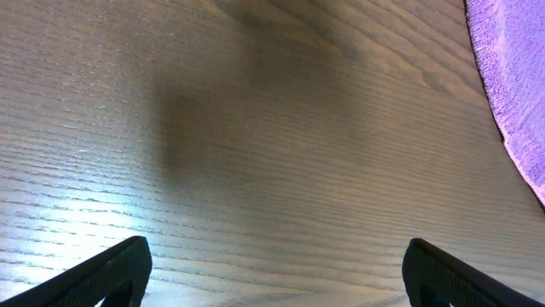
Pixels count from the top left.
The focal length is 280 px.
Relative to the camera, the spot at (390, 67) sits at a depth of 9 inches.
From the viewpoint of this photo, the spot at (54, 221) is 6 inches away.
The vector from the spot at (361, 13) to the spot at (12, 89) has a length of 9 inches.
The spot at (54, 221) and the spot at (410, 223) are 10 inches apart.
The estimated distance from the spot at (57, 279) to the spot at (390, 67) is 9 inches.
In this photo, of the spot at (57, 279) and the spot at (12, 89), the one closer to the camera is the spot at (57, 279).
The distance between the lens and the spot at (67, 35) is 6 inches.
Of the pair the spot at (361, 13) and the spot at (410, 223), the one farther out is the spot at (410, 223).
